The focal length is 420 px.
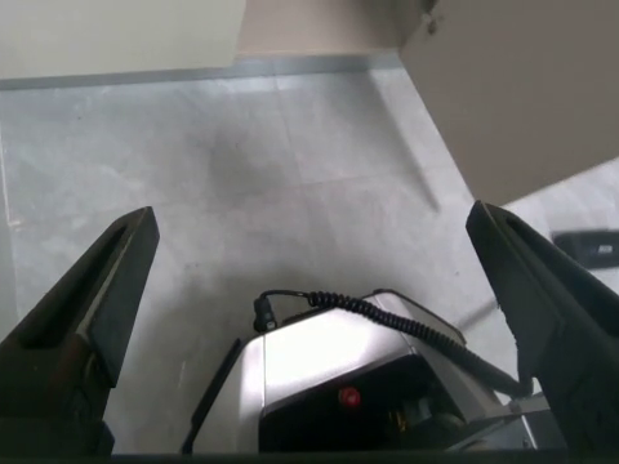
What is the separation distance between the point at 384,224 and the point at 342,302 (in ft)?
1.29

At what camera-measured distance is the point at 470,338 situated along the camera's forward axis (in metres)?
0.95

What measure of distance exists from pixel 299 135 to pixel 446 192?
0.38 metres

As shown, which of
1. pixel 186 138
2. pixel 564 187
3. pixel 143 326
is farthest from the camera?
pixel 564 187

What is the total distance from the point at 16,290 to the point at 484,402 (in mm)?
776

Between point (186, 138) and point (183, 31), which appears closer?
point (183, 31)

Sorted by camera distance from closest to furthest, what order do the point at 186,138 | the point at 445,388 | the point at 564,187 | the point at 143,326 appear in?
the point at 445,388 < the point at 143,326 < the point at 186,138 < the point at 564,187

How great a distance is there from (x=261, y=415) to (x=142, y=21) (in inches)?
23.03

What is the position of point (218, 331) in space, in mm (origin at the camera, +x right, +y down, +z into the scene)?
(-171, 187, 777)

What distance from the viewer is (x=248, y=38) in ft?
2.58

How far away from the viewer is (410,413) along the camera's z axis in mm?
602

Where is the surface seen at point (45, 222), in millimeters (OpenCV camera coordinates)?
(-475, -18, 729)

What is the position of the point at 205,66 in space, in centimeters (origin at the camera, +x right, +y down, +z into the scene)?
(-19.1, -30.3, 76.5)

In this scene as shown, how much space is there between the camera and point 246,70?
35.48 inches

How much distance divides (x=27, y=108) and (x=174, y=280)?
42.3cm

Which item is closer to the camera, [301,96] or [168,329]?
[168,329]

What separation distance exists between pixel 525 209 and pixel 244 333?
77.8 cm

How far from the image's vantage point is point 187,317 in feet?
2.51

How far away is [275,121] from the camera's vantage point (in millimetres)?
927

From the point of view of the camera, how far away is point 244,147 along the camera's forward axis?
889 millimetres

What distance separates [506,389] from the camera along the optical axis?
2.100 ft

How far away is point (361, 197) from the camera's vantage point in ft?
3.12

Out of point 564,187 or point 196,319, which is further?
point 564,187
